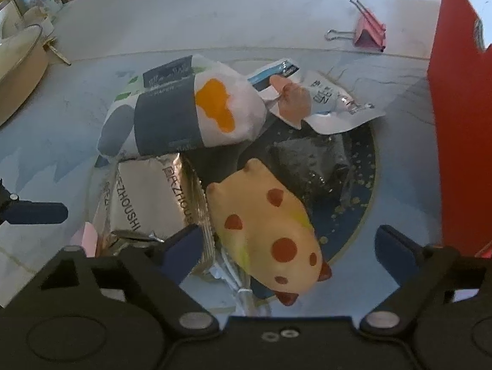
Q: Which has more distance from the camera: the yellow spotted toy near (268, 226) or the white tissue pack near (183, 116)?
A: the white tissue pack
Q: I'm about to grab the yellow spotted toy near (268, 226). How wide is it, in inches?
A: approximately 1.9 in
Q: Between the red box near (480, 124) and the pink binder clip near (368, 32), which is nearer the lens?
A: the red box
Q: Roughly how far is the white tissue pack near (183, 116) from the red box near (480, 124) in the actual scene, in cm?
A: approximately 17.5 cm
